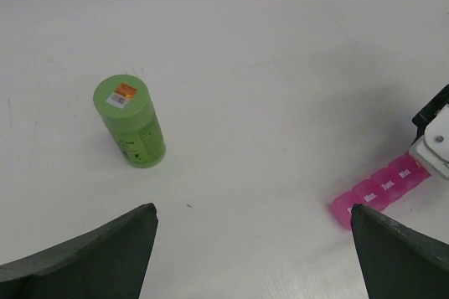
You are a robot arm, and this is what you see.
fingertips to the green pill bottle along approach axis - 153 mm
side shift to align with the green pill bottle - 118 mm to the left
